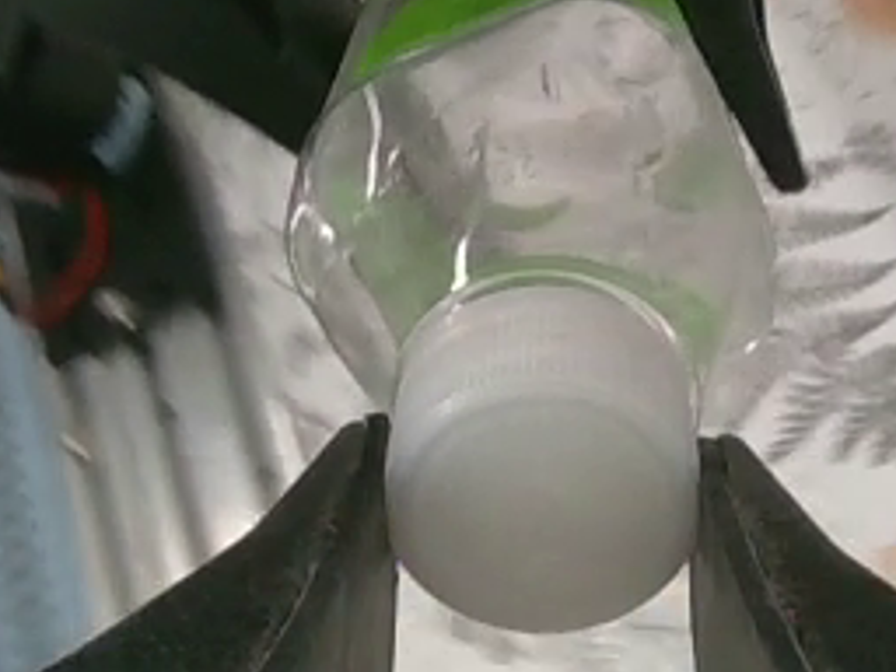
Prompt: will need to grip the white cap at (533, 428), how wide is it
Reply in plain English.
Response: To fit around the white cap at (533, 428), the fingers should spread 3.0 centimeters.

